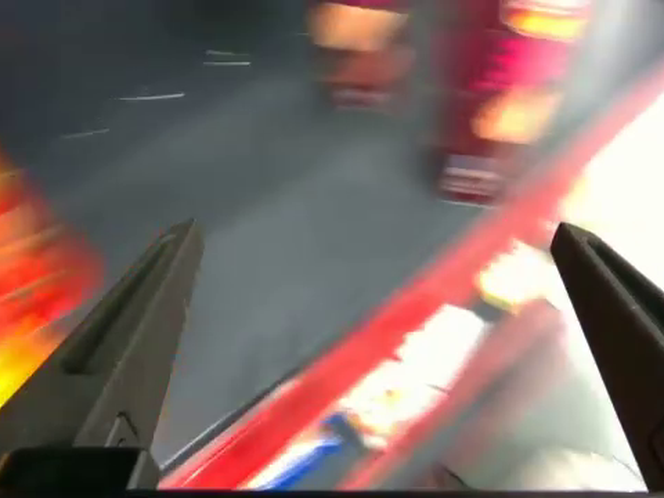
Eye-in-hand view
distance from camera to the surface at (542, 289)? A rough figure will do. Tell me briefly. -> It's about 771 mm away.
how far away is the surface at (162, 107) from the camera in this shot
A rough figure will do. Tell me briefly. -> Around 451 mm.
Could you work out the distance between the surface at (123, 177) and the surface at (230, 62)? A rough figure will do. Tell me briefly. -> That's roughly 159 mm.
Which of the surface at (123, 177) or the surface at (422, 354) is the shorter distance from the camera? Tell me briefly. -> It looks like the surface at (123, 177) is nearer.
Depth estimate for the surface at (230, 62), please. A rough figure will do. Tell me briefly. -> I'd say 473 mm.
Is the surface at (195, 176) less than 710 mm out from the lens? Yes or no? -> Yes
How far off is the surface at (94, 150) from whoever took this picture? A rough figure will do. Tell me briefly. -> About 433 mm.
